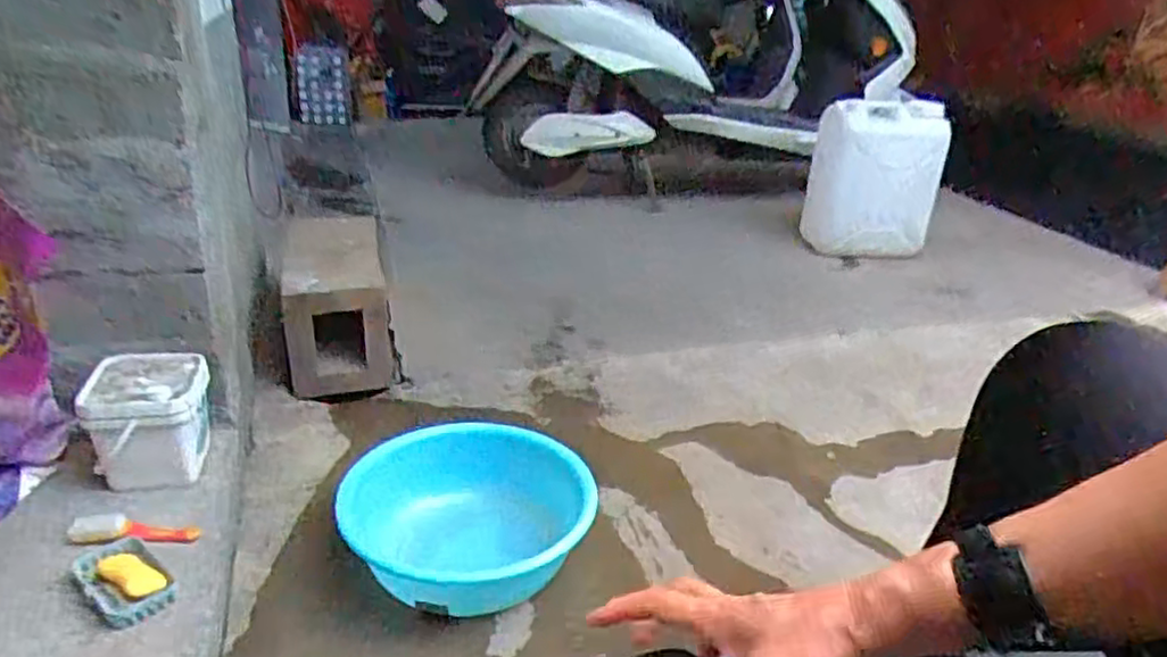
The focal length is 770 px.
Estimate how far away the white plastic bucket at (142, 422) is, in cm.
114.1
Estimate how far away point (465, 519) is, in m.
1.12
